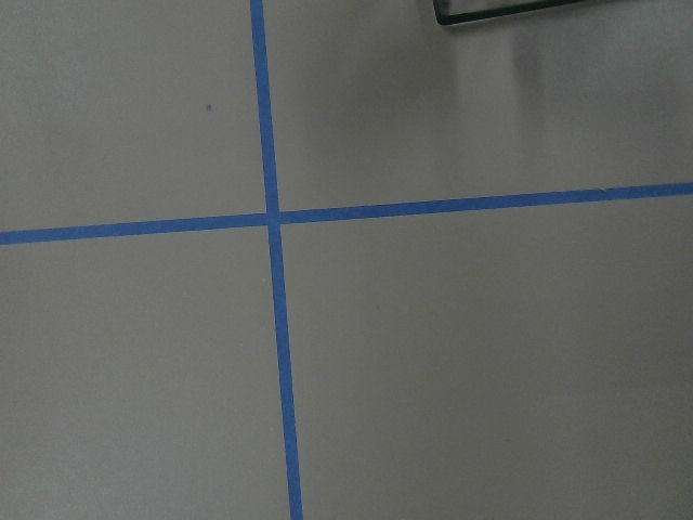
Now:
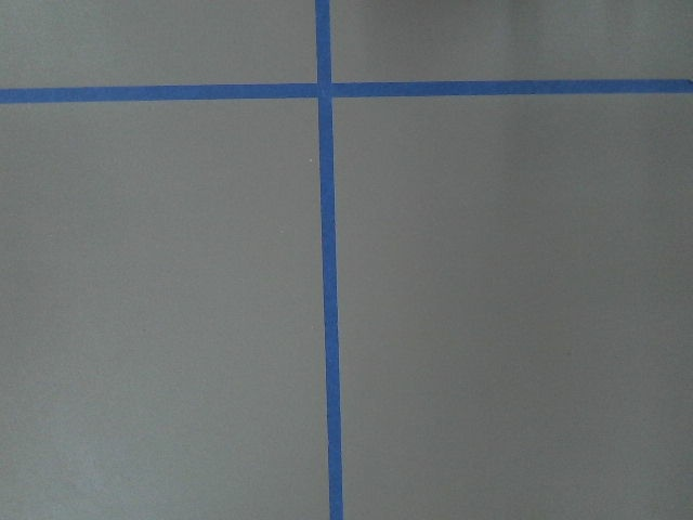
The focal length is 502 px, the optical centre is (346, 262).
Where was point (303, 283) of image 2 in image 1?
[263, 390]
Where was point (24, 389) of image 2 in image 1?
[14, 500]
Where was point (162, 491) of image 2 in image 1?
out of view
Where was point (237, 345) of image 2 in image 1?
[206, 450]
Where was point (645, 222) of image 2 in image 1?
[572, 318]
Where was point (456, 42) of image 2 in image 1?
[389, 170]
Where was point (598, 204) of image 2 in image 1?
[527, 304]
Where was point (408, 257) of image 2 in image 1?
[358, 362]
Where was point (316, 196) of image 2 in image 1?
[271, 312]
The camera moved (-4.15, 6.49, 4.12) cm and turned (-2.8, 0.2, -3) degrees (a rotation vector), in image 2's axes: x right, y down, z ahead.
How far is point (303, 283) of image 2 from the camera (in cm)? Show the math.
In image 1: (263, 390)
Lens distortion: small
Corrected for the turn = (263, 390) rotated by (2.8, -0.2, 3) degrees = (256, 360)
Disparity in y = 360 − 283 = 77 px
Pixels from centre = 360 − 262 = 98 px
Depth = (focal length × move down − pixels from centre × move ahead) ÷ disparity = (502 × 6.49 − 98 × 4.12) ÷ 77 = (3257.98 − 403.76) ÷ 77 = 2854.22 ÷ 77 = 37.1 cm
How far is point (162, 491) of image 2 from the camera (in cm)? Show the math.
In image 1: out of view, so can't triangulate
Depth ≈ 37.7 cm
